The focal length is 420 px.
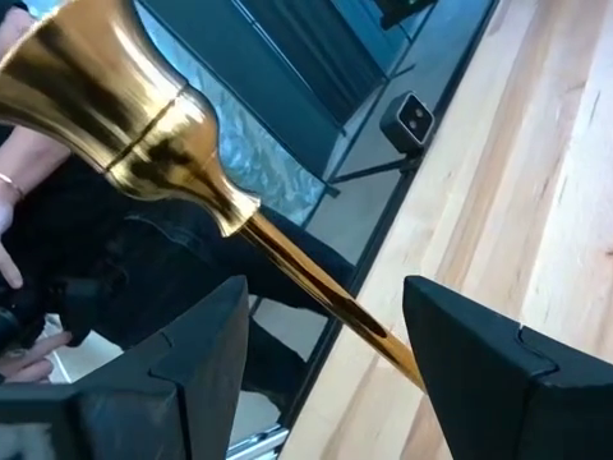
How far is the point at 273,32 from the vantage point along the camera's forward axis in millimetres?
2581

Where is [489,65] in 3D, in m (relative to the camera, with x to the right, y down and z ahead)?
(0.204, -0.183, 0.463)

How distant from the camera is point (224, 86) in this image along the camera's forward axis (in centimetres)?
235.4

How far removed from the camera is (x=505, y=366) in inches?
2.64

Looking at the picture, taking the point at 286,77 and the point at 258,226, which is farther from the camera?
the point at 286,77

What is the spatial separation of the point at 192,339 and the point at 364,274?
1.029 ft

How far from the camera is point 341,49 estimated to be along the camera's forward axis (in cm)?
297.4

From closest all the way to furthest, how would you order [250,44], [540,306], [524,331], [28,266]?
[524,331] < [540,306] < [28,266] < [250,44]

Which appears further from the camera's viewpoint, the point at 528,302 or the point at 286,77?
the point at 286,77

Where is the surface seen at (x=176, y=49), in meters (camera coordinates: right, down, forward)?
(-0.690, -0.961, 2.175)

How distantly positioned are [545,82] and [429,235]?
0.178 m

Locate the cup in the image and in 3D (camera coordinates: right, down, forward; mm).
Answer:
(100, 102), at (-30, -19, 60)

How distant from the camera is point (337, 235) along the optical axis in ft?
7.592

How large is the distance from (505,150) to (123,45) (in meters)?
0.353

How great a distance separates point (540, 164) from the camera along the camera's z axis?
315mm

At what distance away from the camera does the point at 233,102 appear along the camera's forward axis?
7.825 feet

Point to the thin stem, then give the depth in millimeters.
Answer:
[312,275], 95 millimeters

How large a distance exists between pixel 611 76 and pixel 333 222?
2.109 m

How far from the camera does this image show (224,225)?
0.081 m
